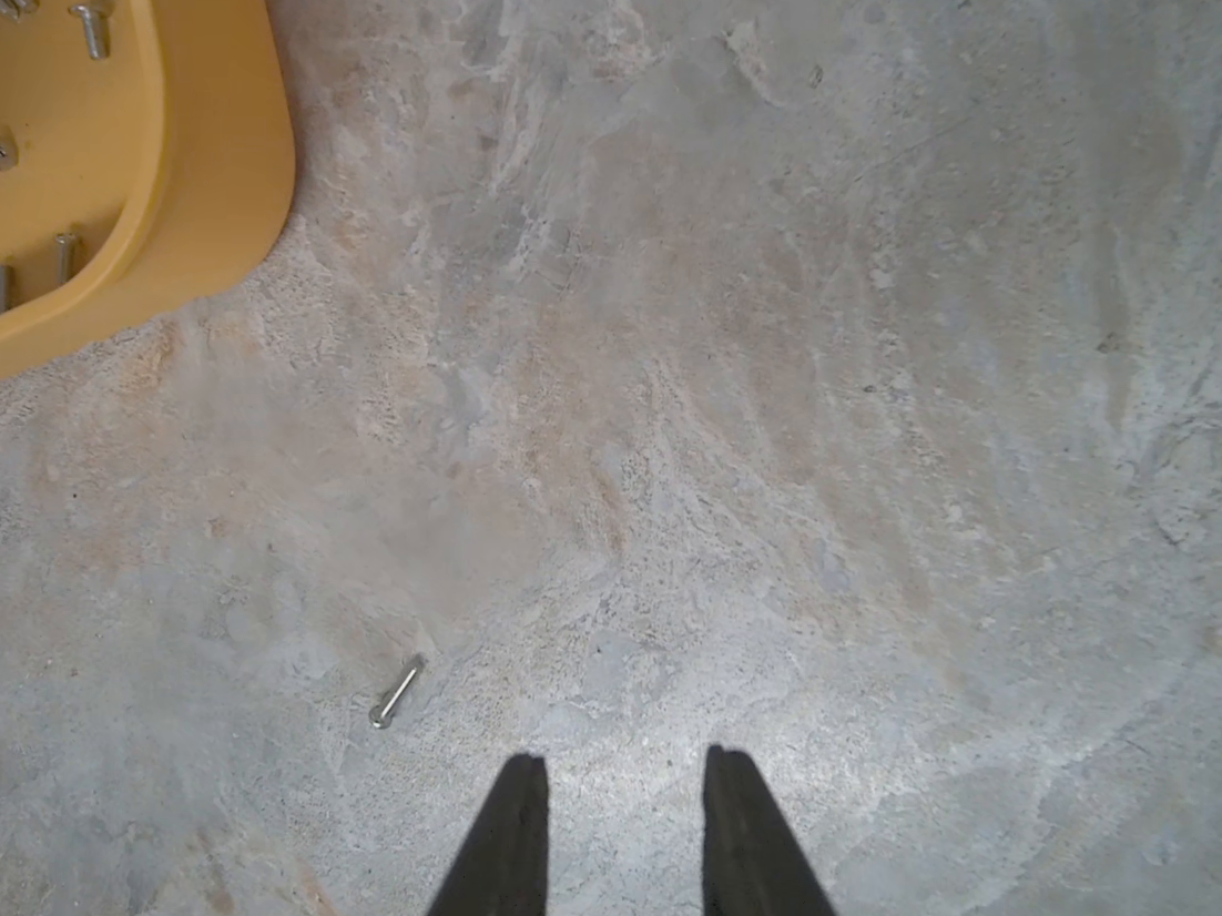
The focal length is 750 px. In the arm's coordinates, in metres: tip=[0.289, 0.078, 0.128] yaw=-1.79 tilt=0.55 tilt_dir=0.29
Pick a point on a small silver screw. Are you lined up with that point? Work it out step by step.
Small silver screw: at (91, 12)
Spot straight below the gripper: (754, 557)
Offset right in the image ≈ -0.228 m
Offset up in the image ≈ 0.164 m
Image right, in the arm's axes = (cos(yaw), sin(yaw)) = (cos(-1.79), sin(-1.79)) = (-0.217, -0.976)
Image up, in the arm's axes = (-sin(yaw), cos(yaw)) = (0.976, -0.217)
Move = offset right × image right + offset up × image up = -0.228 × (-0.217, -0.976) + 0.164 × (0.976, -0.217) = (0.210, 0.187) m
New position = tip + move = (0.289, 0.078) + (0.210, 0.187) = (0.499, 0.265) m
Distance to move = √(0.210² + 0.187²) = 0.281 m
Lined up (within 0.02 m)? 0.281 ≥ 0.02, so no
